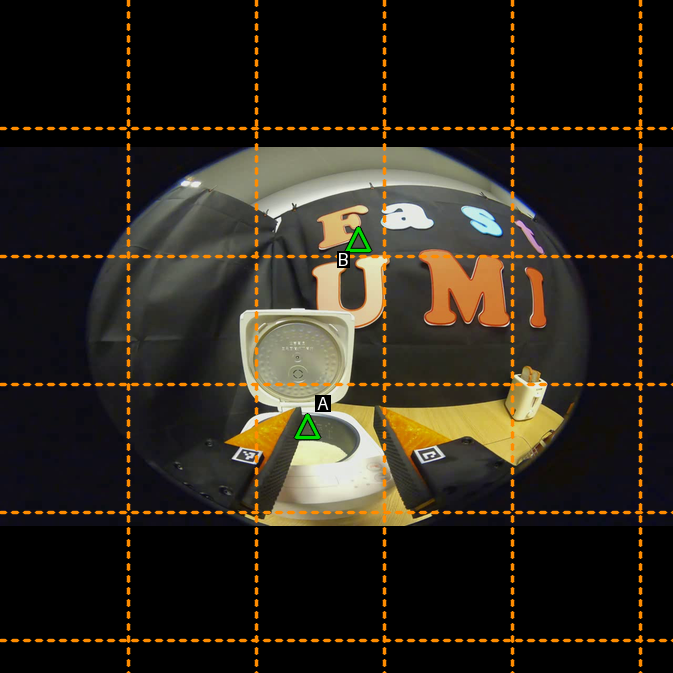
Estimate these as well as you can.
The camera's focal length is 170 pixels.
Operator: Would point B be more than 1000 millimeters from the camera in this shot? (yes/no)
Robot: No
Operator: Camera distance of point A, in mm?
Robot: Approx. 348 millimeters
